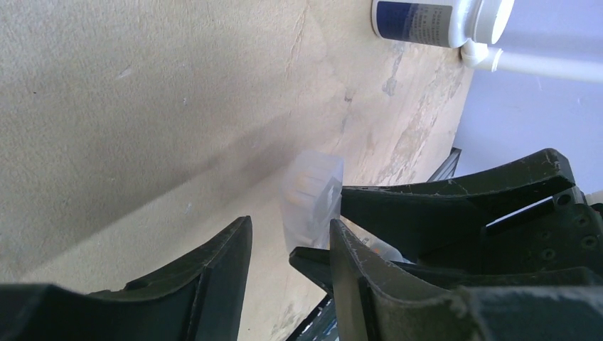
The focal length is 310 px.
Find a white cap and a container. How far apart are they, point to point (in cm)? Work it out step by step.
White cap: pixel (493, 17), depth ≈ 19.2 cm
Container: pixel (440, 23), depth ≈ 20.8 cm
Offset in the image plane ≈ 2.7 cm
Depth offset = 20.8 − 19.2 = 1.6 cm
Total distance = √(offset in the image plane² + depth offset²) = √(2.7² + 1.6²) = 3.1 cm
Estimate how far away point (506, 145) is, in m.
0.65
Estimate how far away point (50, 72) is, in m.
0.10
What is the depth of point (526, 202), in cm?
14.4
